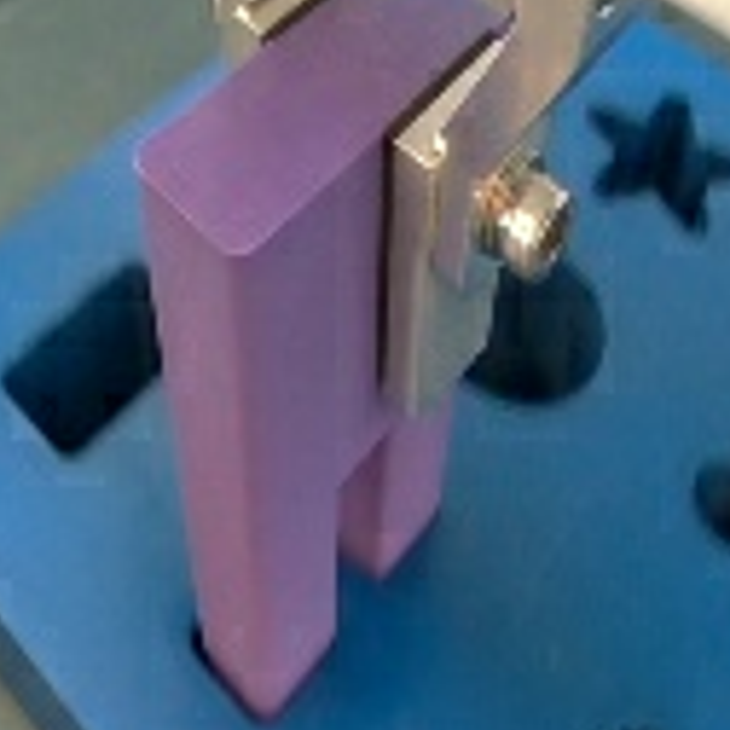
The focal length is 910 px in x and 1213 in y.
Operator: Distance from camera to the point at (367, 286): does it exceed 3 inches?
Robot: Yes
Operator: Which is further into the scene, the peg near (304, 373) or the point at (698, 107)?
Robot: point at (698, 107)
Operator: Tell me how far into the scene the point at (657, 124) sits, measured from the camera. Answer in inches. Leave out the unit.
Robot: 10.6
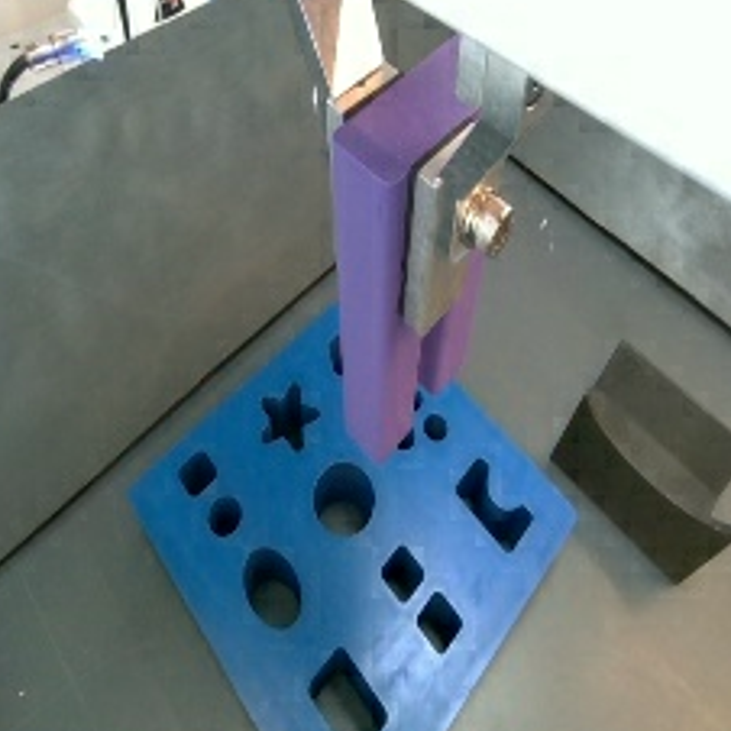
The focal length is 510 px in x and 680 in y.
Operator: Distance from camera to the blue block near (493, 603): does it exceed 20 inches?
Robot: No
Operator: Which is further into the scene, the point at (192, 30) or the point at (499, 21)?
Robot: point at (192, 30)
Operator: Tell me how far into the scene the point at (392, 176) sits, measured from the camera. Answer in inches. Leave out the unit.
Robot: 4.5
